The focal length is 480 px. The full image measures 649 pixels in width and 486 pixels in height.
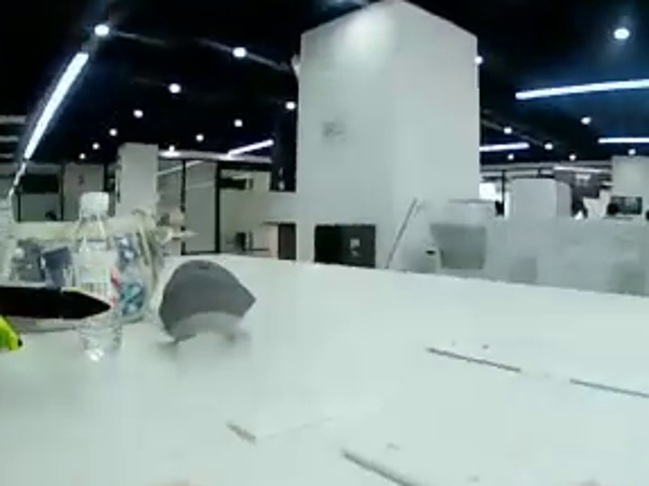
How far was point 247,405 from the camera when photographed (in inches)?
14.06

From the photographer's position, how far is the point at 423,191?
10.086 feet

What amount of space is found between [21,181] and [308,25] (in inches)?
155.99

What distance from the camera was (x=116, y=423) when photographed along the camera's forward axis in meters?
0.305

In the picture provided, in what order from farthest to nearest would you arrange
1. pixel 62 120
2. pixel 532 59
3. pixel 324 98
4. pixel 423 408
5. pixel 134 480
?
pixel 62 120
pixel 532 59
pixel 324 98
pixel 423 408
pixel 134 480

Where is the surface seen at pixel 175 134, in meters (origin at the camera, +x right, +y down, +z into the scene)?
(-1.759, -1.271, 5.324)

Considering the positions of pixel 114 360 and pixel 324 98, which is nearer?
pixel 114 360

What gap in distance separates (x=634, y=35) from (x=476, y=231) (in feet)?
8.380

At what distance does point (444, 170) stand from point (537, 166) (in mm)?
2532

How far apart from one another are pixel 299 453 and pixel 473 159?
11.167ft

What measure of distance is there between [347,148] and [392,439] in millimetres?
2959

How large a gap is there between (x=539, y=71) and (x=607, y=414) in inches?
182.53

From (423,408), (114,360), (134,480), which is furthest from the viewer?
(114,360)

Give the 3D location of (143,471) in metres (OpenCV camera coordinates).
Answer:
(-0.109, 0.130, 0.242)

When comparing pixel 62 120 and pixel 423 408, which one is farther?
pixel 62 120

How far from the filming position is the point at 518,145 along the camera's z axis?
5.114 meters

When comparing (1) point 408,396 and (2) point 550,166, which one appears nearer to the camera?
(1) point 408,396

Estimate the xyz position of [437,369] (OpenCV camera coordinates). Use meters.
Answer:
(0.110, 0.124, 0.448)

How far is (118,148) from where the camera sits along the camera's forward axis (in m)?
5.328

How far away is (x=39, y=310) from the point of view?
0.347 meters

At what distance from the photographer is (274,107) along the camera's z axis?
5.050m

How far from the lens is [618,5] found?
2.799m

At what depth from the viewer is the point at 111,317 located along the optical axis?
46.0 centimetres
